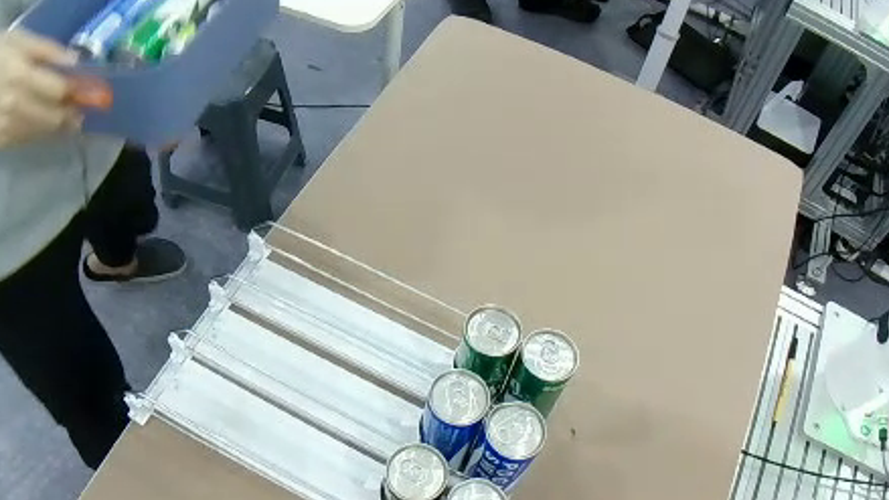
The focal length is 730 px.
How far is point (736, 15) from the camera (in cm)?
273.3
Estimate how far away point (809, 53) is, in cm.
218.3
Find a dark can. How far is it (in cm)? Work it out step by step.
Pixel: (418, 466)
Edge pixels: (384, 478), (440, 497)
Size in pixels = √((440 − 384)² + (497 − 478)²) = 59 px
Actual size ≈ 4.7 cm
Distance = focal length × actual size / size in pixels = 730 × 4.7 / 59 = 58.2 cm
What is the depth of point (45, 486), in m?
1.503
